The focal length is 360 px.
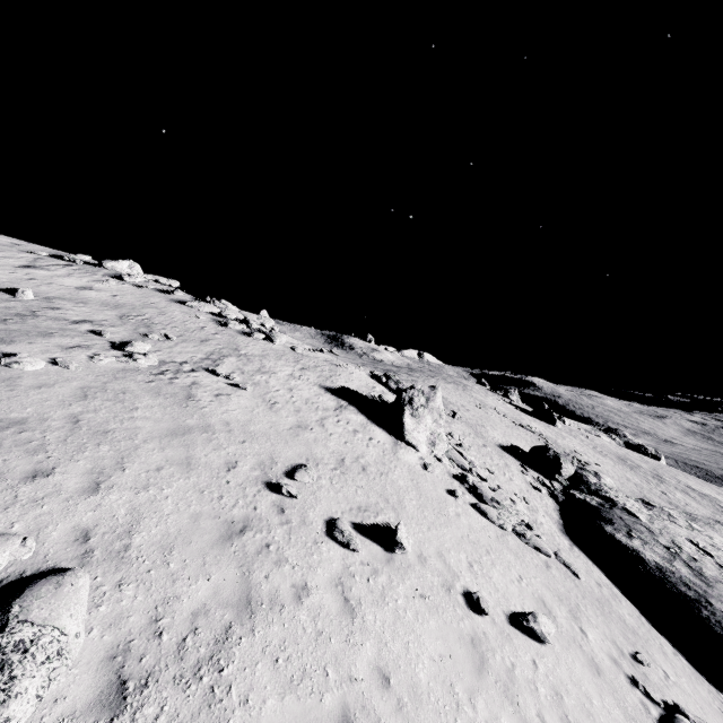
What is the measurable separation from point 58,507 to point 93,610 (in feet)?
8.01

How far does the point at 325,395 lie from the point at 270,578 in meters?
11.4

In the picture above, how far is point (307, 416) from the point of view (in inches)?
607

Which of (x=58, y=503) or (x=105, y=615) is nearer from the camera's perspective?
(x=105, y=615)

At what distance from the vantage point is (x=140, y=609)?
581cm

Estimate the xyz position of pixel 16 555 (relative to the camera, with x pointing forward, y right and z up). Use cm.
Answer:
(577, -551, -309)

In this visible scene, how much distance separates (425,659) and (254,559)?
12.9 ft

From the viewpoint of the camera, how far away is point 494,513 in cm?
1491

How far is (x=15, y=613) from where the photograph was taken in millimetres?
4918

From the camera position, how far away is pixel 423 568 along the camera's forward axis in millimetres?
9797

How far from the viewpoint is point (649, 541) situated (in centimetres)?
1775

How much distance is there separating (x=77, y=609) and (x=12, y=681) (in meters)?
1.05

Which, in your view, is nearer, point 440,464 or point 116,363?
point 116,363

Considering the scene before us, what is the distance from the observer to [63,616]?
5.15 m

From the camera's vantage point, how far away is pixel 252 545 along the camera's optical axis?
794cm

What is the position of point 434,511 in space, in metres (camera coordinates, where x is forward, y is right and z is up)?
(13.03, 2.63, -5.40)

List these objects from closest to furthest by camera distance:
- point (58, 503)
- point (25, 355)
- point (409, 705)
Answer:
point (409, 705) < point (58, 503) < point (25, 355)

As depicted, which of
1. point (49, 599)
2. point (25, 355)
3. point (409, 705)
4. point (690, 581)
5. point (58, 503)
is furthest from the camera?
point (690, 581)

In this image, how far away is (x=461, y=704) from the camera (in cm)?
661

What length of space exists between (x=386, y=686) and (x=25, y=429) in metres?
9.56

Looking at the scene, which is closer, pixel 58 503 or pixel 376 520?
pixel 58 503

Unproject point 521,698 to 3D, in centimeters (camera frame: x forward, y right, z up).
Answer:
(734, 325, -685)

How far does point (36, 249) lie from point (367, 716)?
3137 centimetres
